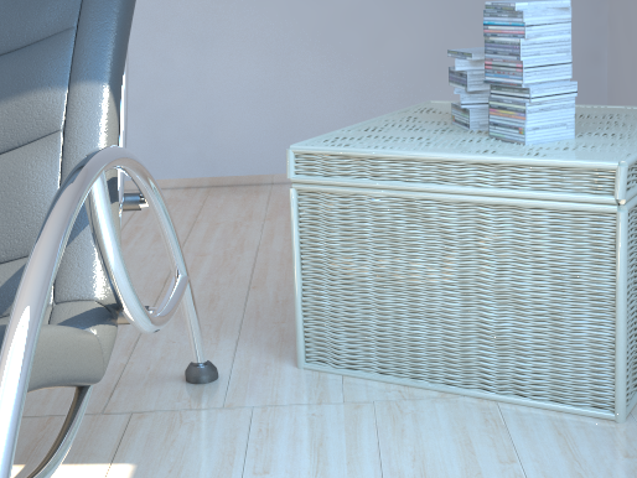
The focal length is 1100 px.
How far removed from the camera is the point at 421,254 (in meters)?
2.28

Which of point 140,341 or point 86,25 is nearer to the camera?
point 86,25

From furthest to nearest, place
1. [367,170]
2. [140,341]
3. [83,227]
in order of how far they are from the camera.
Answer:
[140,341] → [367,170] → [83,227]

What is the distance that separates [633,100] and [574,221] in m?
2.13

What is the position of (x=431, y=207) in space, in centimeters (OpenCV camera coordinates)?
(23, -6, 224)

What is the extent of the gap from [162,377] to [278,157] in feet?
6.97

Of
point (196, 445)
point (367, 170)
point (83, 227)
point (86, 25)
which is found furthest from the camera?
point (367, 170)

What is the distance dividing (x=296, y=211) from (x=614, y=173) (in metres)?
0.71

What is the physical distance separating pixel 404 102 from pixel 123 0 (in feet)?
8.76

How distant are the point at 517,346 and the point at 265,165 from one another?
244 cm

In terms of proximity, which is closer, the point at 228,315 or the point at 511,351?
the point at 511,351

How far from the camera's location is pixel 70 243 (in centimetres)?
169

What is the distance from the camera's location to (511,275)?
2.19 metres

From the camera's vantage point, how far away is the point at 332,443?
211 centimetres

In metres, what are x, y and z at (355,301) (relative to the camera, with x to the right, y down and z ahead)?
(0.08, 0.14, 2.40)

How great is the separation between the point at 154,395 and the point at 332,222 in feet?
1.75

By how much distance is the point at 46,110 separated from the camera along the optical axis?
1788mm

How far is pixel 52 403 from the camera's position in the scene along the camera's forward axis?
238 centimetres

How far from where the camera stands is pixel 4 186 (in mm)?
1750

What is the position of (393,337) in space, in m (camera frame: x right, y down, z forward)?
(0.16, 0.21, 2.36)

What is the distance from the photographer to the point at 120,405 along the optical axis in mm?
2346

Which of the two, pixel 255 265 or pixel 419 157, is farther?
pixel 255 265

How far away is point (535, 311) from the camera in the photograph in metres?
2.18
